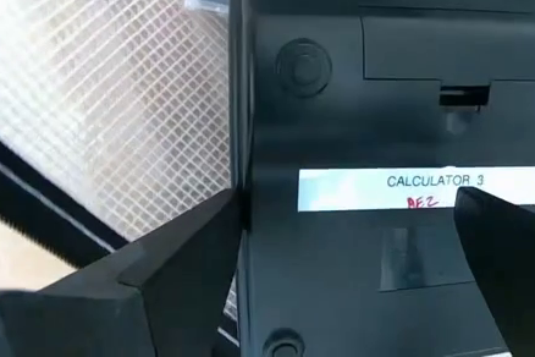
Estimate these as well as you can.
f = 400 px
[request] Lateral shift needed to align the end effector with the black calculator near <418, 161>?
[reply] 1.6 cm to the right
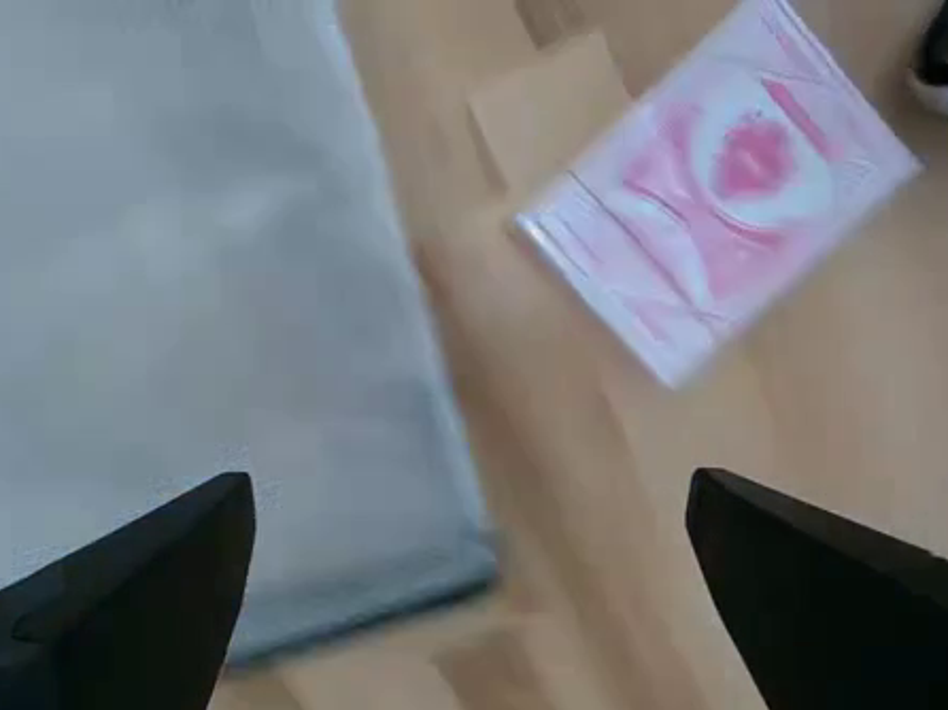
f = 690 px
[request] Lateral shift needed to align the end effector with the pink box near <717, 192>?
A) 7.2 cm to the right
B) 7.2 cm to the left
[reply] A) 7.2 cm to the right
